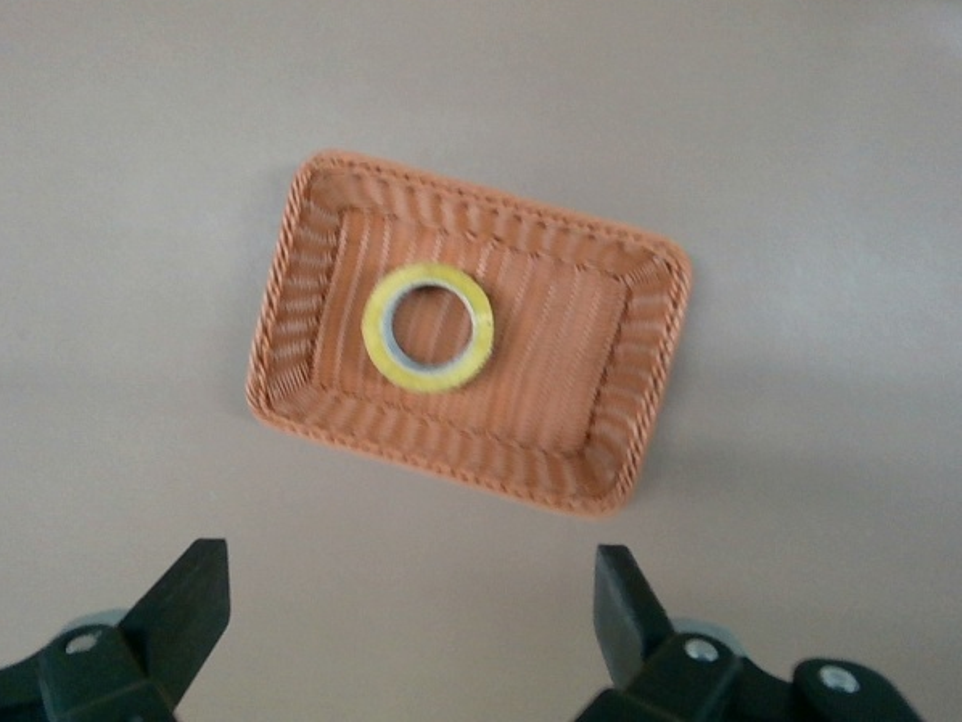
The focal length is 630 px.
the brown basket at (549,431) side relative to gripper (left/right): Right.
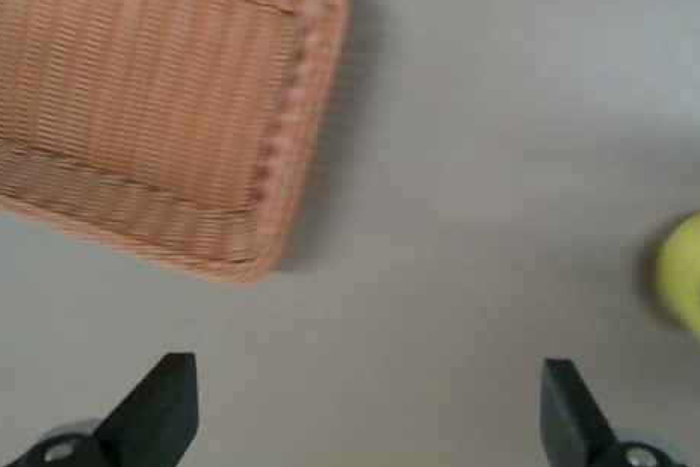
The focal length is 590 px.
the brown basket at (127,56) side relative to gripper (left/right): Left.
